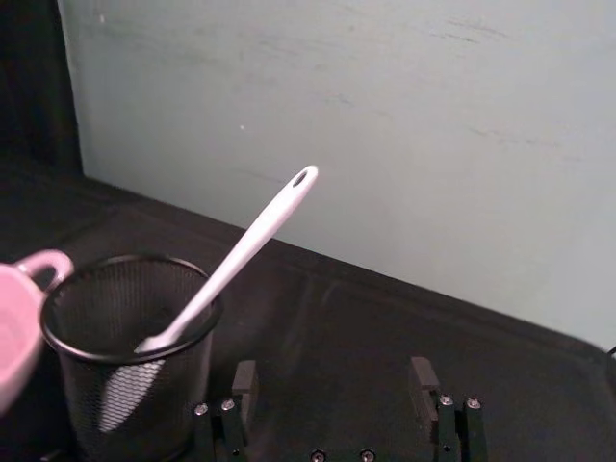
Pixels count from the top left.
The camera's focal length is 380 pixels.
### The spoon at pixel (242, 254) — depth? Roughly is fine. Spell it out.
Twenty-one centimetres

### Quick one: the surface at (22, 329) or the cup at pixel (130, 376), which is farther out from the camera?
The surface at (22, 329)

### Is the surface at (467, 389) less than 24 centimetres away from where the picture was taken? Reply YES or NO.
NO

### Distance from camera: which is greater, the surface at (95, 47) or the surface at (301, 375)?
The surface at (95, 47)

### What's nearer the camera in this picture, the surface at (372, 391) or the surface at (592, 266)?
The surface at (372, 391)

### From the camera, how far is the surface at (345, 232)? Roughly is fine. Spell it out.
Seventy-eight centimetres

### what's the real distance the cup at pixel (130, 376) to the spoon at pixel (242, 254)
Roughly is fine. Spell it out.
Eight centimetres

